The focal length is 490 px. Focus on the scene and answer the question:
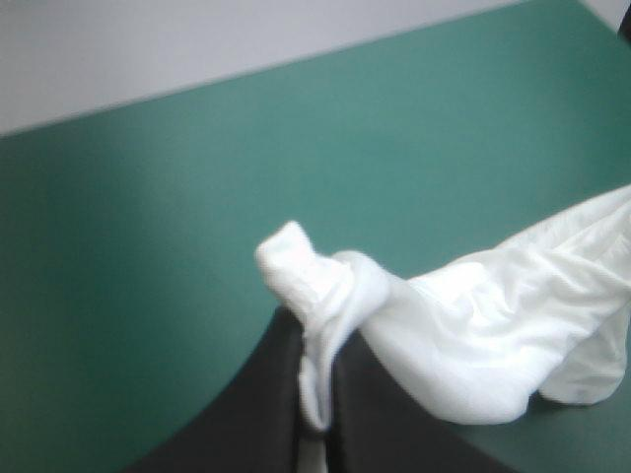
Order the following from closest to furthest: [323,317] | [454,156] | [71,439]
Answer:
1. [323,317]
2. [71,439]
3. [454,156]

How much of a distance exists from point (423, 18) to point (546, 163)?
35.7 centimetres

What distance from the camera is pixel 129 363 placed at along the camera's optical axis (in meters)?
0.48

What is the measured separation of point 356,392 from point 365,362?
11 mm

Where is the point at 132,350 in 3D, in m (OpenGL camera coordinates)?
(-0.179, -0.138, -0.491)

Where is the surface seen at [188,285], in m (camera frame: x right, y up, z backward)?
(-0.133, -0.079, -0.531)

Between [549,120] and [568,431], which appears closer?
[568,431]

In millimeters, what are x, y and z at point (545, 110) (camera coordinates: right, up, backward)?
(331, 144, -696)

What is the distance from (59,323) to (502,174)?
21.38 inches

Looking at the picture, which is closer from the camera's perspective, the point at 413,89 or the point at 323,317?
the point at 323,317

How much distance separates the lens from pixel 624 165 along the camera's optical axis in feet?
2.12

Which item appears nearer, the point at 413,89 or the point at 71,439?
the point at 71,439

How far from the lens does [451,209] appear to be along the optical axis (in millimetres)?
596

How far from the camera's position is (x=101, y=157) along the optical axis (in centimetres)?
62.5

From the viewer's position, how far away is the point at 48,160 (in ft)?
2.03

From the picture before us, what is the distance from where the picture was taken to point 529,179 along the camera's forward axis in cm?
62.6

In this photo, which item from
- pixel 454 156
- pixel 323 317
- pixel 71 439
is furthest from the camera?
pixel 454 156

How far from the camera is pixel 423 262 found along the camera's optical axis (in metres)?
0.55

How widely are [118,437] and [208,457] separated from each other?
45.1cm

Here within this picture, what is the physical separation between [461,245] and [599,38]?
18.98 inches

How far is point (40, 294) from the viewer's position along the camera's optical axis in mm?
521

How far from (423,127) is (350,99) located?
0.365 feet

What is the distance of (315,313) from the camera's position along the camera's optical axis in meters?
0.11
